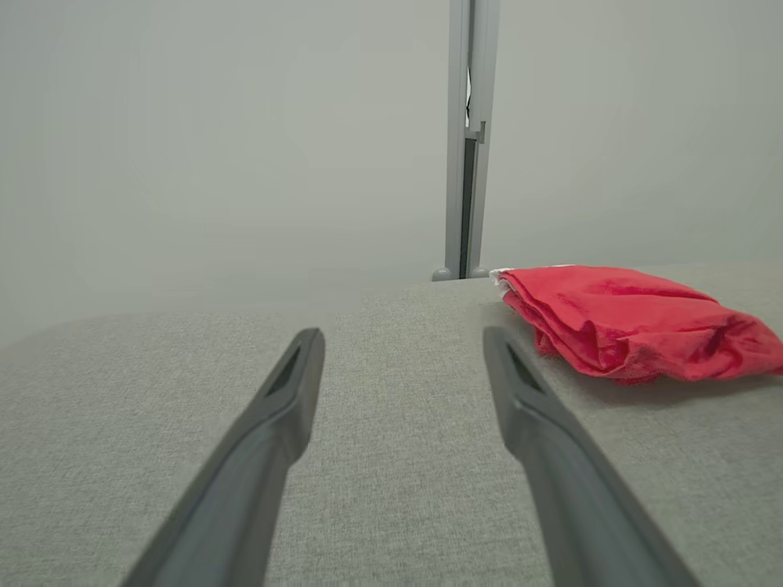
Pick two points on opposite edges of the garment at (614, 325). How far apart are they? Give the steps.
Actual span: about 16.2 cm
Opposite edges: (526, 321), (774, 333)
Span in the image = sqrt((774 - 526)^2 + (333 - 321)^2) = 248 px
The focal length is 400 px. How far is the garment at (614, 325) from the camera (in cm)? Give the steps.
Distance = focal length * actual span / span in the image = 400 * 16.2 / 248 = 26.1 cm
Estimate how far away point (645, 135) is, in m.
0.709
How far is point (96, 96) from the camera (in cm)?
57.6
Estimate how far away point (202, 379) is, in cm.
29.9
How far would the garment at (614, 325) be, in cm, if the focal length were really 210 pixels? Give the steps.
Distance = focal length * actual span / span in the image = 210 * 16.2 / 248 = 13.7 cm
